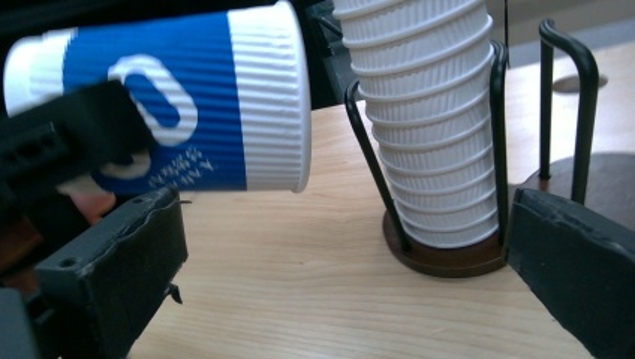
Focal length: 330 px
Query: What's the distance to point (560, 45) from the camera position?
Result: 0.152 metres.
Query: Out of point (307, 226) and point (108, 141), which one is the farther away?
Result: Point (307, 226).
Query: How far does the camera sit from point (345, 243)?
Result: 0.285 metres.
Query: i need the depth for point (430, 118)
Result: 0.173 metres.
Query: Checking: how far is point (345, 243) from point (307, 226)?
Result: 0.052 metres.
